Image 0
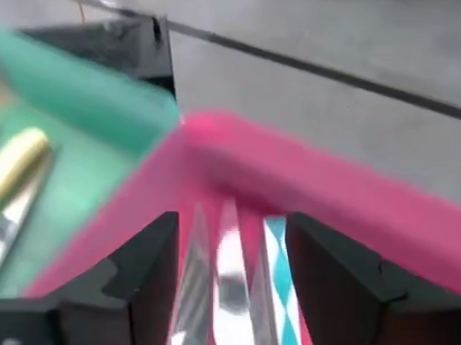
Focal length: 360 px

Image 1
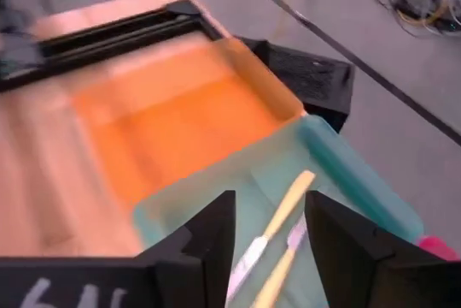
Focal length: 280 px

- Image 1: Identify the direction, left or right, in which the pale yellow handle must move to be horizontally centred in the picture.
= left
